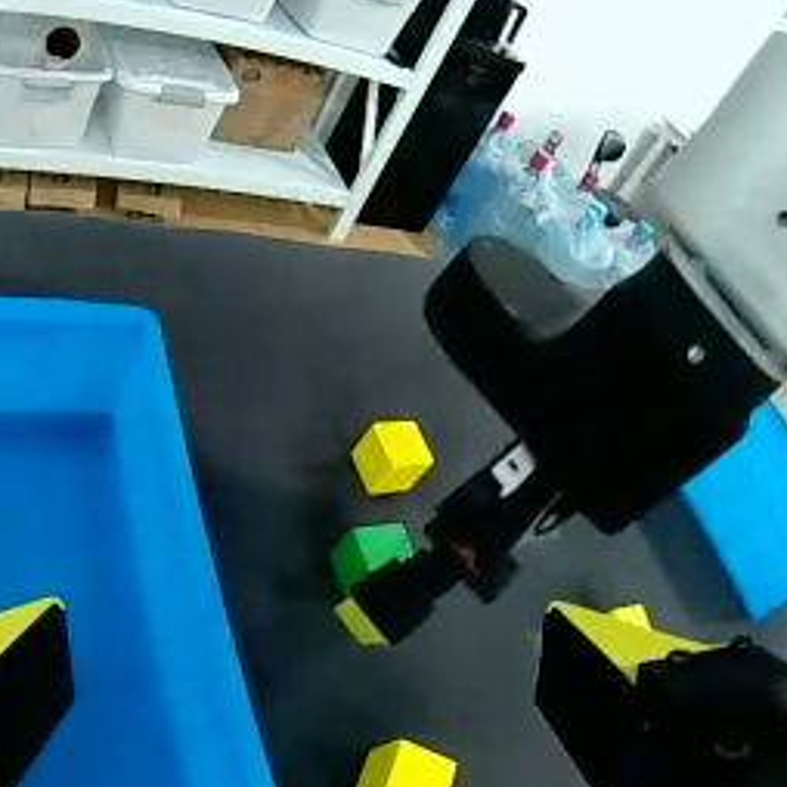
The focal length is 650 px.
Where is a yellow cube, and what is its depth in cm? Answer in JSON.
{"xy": [407, 779], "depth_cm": 23.1}
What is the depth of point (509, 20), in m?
1.69
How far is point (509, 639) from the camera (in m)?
0.34
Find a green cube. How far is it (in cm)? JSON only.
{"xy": [367, 546], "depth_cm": 30.7}
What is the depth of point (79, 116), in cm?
138.8
